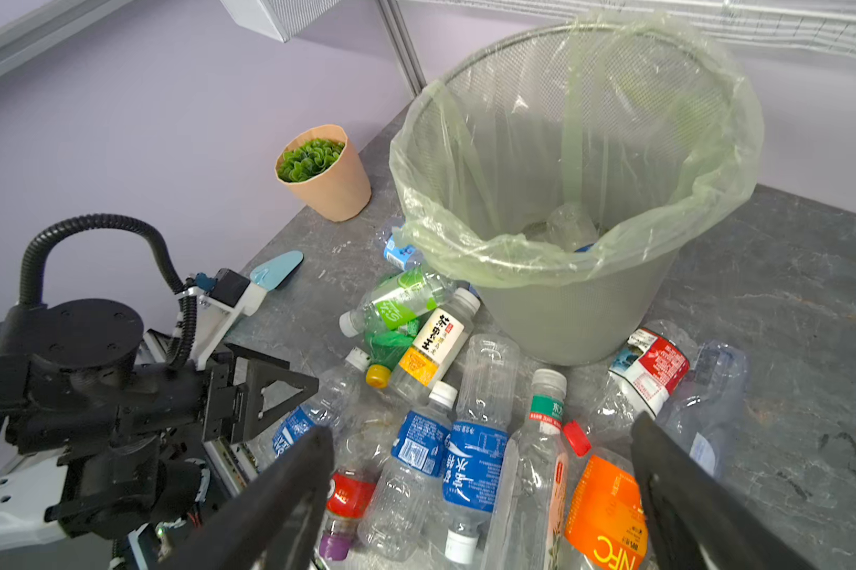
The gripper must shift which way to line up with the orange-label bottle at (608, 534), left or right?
right

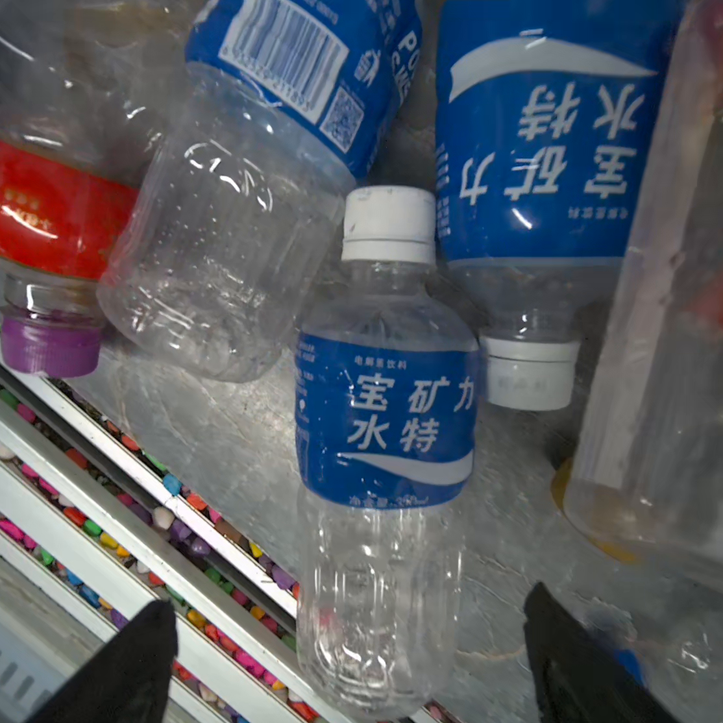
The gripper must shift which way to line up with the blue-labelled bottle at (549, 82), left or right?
right

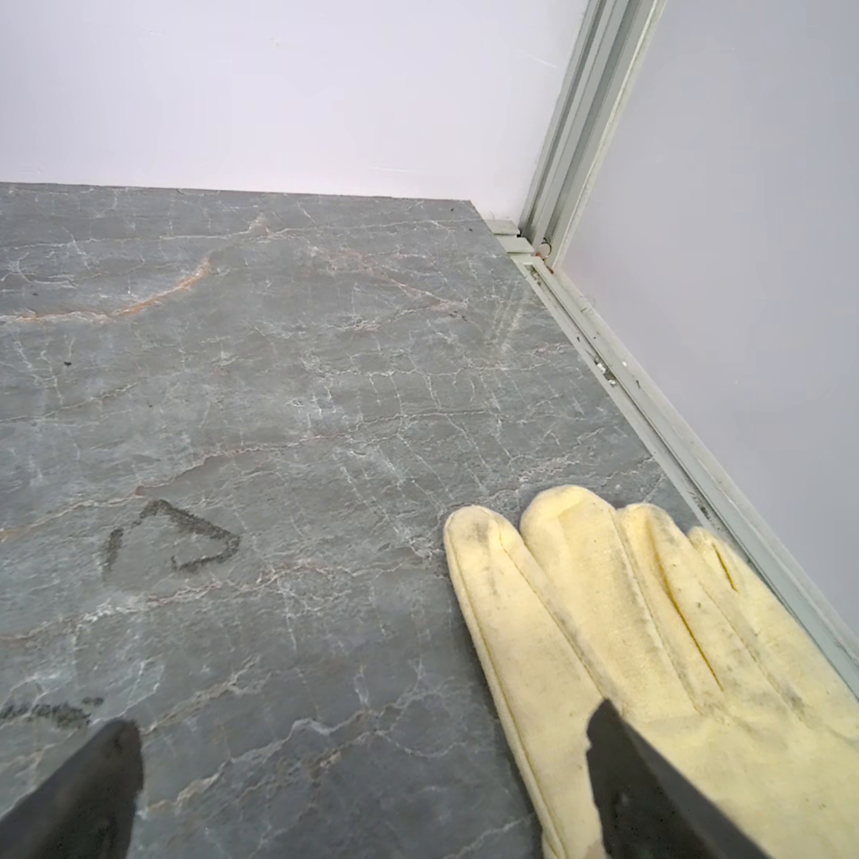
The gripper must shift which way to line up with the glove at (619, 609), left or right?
right

